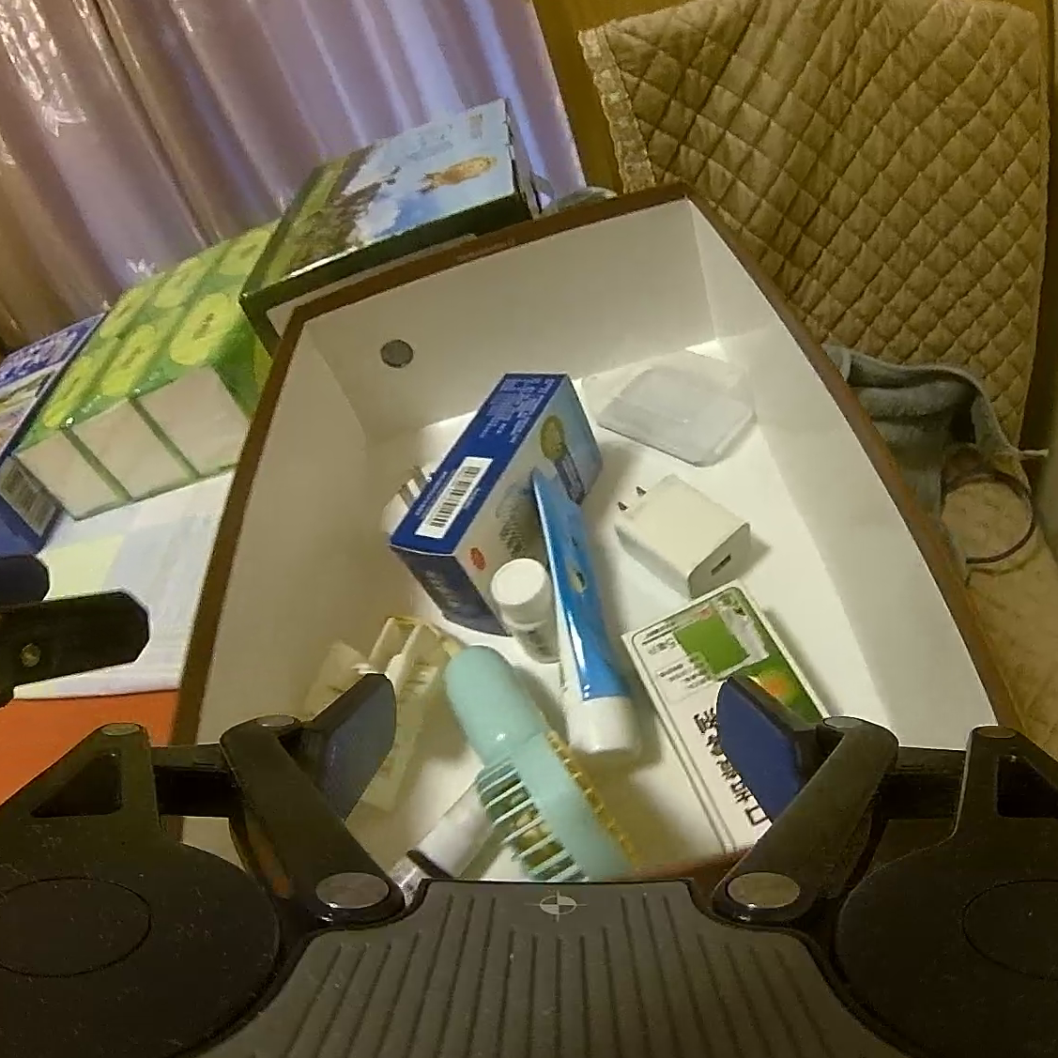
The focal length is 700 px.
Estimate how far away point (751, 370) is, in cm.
36.6
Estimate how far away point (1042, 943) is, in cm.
4.2
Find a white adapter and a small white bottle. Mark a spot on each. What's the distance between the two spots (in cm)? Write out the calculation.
White adapter: at (686, 537), depth ≈ 31.8 cm
Small white bottle: at (519, 589), depth ≈ 29.7 cm
Difference across the image ≈ 7.8 cm
Depth difference = 31.8 - 29.7 = 2.1 cm
Distance = √(difference across the image² + depth difference²) = √(7.8² + 2.1²) = 8.1 cm
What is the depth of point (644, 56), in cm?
46.2
